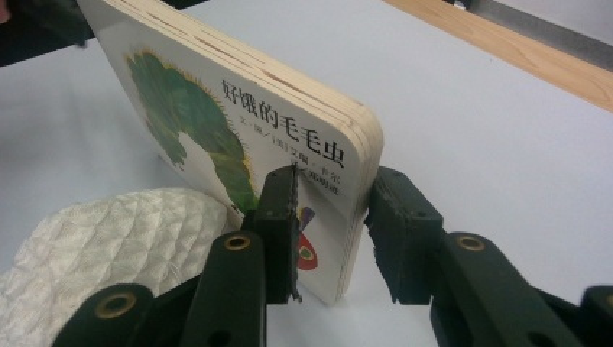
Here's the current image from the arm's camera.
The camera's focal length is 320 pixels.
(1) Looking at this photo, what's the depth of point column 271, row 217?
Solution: around 0.072 m
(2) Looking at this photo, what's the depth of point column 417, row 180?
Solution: around 0.224 m
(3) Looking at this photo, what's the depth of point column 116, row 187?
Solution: around 0.233 m
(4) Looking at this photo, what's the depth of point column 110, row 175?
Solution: around 0.240 m
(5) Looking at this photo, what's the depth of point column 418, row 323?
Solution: around 0.165 m
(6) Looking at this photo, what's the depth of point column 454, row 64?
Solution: around 0.310 m
